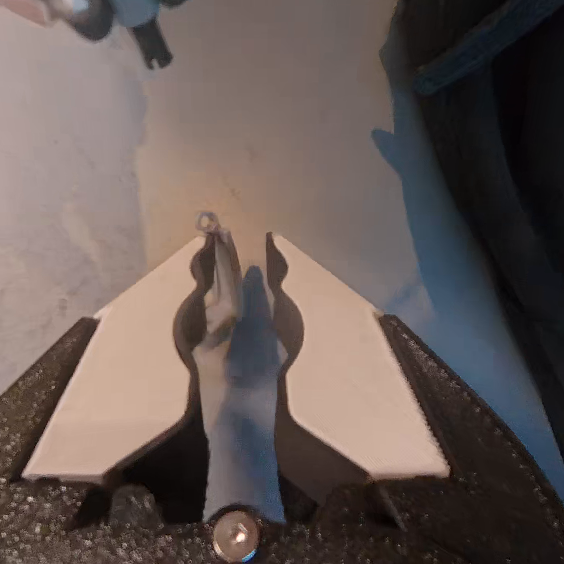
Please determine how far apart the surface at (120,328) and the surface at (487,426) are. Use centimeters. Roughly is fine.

8

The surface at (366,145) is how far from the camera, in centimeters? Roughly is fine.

20

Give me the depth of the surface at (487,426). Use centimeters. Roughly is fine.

7

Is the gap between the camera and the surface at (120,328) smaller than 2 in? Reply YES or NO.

NO

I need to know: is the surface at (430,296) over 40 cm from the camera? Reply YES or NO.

NO

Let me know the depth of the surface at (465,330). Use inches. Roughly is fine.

8

